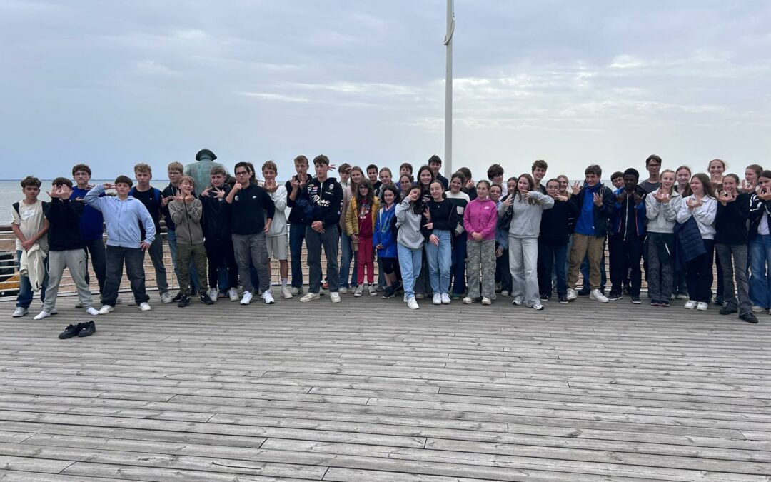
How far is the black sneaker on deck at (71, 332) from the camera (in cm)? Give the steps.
Edge pixels: (59, 334), (84, 326)
Physical size: about 28.9 cm
Size in pixels = sqrt((84 - 59)^2 + (334 - 326)^2) = 26 px
Focal length: about 530 px
Distance from the camera = focal length * physical size / size in pixels = 530 * 28.9 / 26 = 589.1 cm
